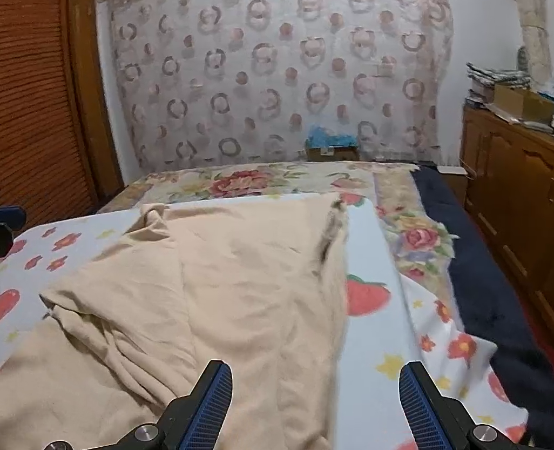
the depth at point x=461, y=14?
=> 157.1 centimeters
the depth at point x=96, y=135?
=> 201.6 centimeters
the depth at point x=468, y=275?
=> 66.1 centimeters
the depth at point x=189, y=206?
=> 43.5 centimeters
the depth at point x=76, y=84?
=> 123.2 centimeters
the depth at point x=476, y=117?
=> 168.0 centimeters
